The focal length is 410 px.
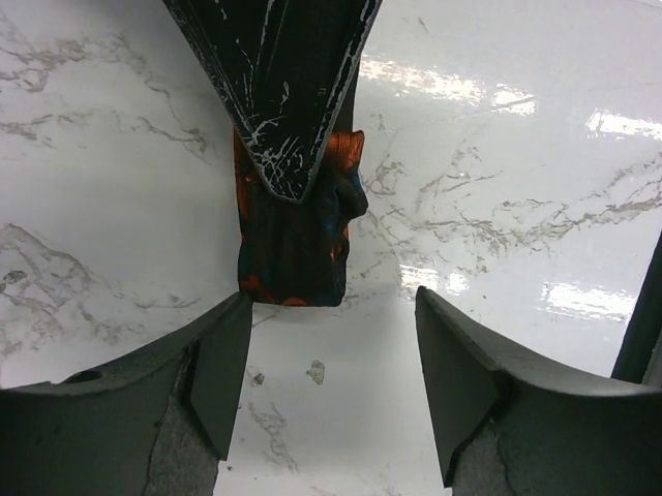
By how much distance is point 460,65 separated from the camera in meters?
0.152

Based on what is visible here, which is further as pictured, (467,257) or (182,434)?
(467,257)

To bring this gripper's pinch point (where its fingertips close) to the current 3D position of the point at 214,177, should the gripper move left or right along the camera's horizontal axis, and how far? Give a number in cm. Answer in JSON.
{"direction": "left", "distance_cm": 4.3}

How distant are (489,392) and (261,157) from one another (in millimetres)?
86

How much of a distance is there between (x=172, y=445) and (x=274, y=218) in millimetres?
77

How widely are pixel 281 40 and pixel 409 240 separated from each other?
0.092m

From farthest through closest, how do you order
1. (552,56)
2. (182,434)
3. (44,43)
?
1. (552,56)
2. (44,43)
3. (182,434)

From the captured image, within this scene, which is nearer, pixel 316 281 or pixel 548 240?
pixel 316 281

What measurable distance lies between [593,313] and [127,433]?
19.1 centimetres

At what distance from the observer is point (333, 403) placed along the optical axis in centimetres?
17.6

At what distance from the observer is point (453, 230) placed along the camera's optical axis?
0.543 feet

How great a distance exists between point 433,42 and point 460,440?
0.436 feet

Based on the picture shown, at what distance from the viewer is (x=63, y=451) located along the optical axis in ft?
0.172

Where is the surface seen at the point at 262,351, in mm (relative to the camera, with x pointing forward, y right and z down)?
(167, -31, 42)

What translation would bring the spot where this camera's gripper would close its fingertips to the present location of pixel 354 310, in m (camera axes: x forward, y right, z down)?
(0.018, 0.009, 0.006)

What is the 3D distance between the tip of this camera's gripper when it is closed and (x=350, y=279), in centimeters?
1.8

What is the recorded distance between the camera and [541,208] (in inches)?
6.62

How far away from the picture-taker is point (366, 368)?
6.85 inches

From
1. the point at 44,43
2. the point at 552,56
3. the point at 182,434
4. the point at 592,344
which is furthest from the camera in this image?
the point at 592,344

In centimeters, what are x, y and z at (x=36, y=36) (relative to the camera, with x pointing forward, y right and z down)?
(13.3, -9.9, -7.1)

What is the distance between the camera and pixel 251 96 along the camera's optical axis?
107mm

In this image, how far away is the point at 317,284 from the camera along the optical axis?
14.1 centimetres

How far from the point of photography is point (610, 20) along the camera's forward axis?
0.508ft

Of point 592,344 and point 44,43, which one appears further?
point 592,344

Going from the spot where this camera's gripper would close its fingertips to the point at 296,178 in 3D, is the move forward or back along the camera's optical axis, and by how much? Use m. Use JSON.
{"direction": "back", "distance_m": 0.026}

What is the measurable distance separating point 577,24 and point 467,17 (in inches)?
1.75

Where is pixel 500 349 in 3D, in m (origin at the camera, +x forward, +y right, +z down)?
(0.091, 0.037, 0.022)
